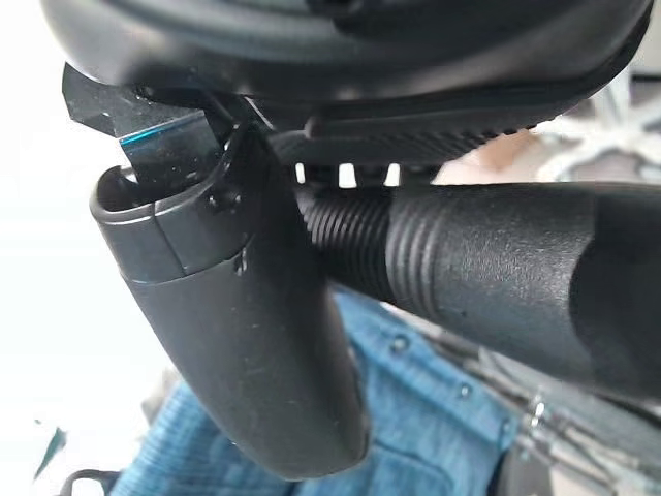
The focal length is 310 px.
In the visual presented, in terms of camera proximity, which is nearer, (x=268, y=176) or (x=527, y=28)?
(x=527, y=28)

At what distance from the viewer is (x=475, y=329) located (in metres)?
0.058

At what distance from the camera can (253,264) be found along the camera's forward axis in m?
0.058

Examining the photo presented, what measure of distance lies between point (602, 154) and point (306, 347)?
3.842ft

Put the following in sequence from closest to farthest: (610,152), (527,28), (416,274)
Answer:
(527,28)
(416,274)
(610,152)

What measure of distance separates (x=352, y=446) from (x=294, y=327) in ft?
0.152

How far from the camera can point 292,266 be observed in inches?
2.58

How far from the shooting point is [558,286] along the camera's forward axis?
4.7 cm

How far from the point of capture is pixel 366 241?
0.227ft

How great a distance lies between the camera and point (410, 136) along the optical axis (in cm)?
6.1

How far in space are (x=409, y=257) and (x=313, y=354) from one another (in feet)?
0.102

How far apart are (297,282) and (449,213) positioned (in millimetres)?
34

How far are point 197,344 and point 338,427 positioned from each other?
0.043 m

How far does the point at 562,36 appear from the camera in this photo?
4.3 cm

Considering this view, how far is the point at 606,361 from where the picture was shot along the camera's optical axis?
0.045 metres

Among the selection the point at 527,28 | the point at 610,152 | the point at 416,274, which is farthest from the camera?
the point at 610,152

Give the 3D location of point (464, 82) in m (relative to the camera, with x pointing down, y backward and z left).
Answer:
(-0.027, -0.048, -0.021)

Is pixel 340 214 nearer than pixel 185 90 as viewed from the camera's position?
No

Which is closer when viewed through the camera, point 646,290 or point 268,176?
point 646,290

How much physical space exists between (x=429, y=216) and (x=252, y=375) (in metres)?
0.049

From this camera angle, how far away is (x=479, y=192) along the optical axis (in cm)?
6.2

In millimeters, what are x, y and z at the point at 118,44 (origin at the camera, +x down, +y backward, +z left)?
(-31, -44, 30)

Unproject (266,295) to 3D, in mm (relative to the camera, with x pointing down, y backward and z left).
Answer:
(7, -61, 12)
